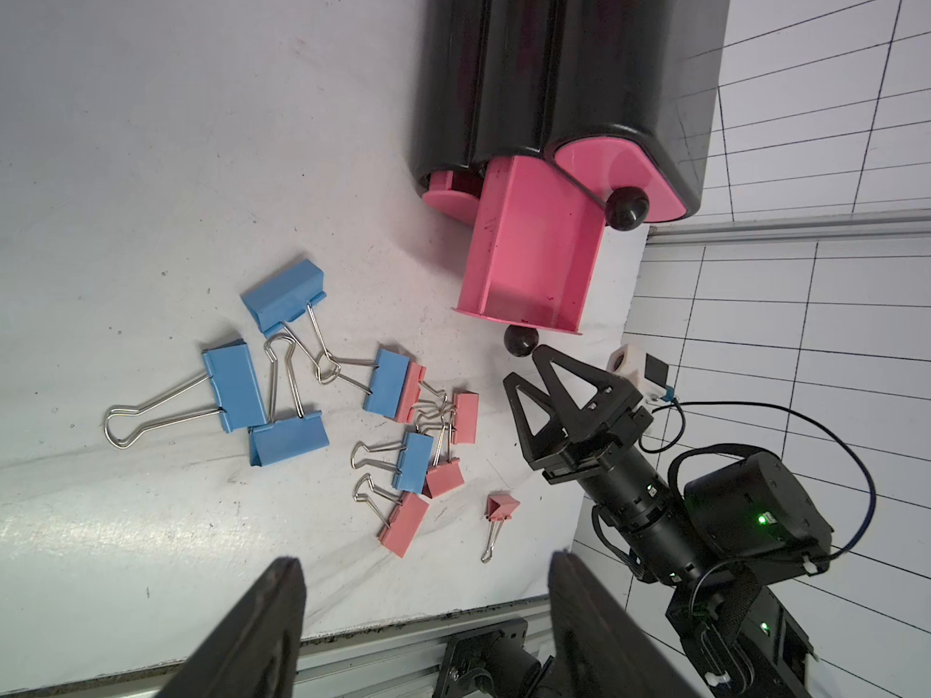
Tell me whether the jaws would still fall short of the clip @ [283, 440] once pushed 230 mm along their axis. Format: JSON
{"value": false}

How far should the hand move laterally to line up with the clip @ [283, 440]? Give it in mm. No need to be exact. Format: JSON Positive means right.
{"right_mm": -88}

